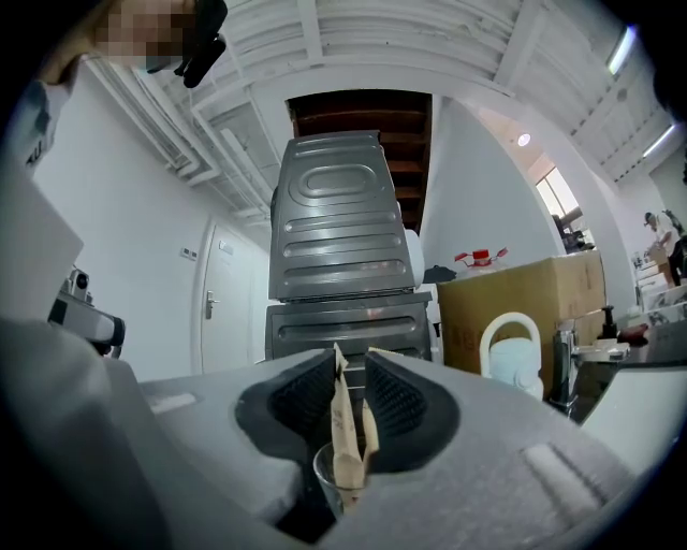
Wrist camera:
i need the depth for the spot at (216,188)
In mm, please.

1651mm.

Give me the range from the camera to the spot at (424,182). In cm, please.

148.8cm.

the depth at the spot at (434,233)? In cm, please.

171.6cm.

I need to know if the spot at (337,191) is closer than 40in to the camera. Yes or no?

Yes.

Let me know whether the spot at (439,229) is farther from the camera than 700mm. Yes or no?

Yes.

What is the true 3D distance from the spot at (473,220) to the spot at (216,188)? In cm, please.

286.3cm.

